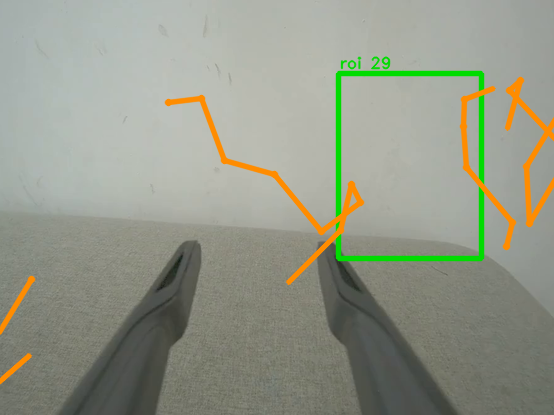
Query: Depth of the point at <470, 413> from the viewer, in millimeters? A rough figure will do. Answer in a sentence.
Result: Its depth is about 229 millimetres.
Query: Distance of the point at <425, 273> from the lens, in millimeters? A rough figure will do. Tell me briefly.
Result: About 387 millimetres from the camera.
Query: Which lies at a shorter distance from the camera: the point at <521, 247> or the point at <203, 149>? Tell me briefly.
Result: The point at <203, 149>, by the look of it.
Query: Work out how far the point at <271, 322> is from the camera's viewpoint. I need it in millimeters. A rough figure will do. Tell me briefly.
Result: 283 millimetres, roughly.
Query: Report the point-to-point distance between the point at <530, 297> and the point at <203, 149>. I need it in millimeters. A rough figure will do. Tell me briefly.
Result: About 500 millimetres apart.
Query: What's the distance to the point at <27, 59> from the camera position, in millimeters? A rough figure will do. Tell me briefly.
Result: About 452 millimetres.
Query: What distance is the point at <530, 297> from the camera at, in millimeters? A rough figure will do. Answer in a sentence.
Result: The camera is 376 millimetres from the point at <530, 297>.
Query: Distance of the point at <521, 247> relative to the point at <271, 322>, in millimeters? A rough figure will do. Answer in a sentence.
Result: It's about 573 millimetres.
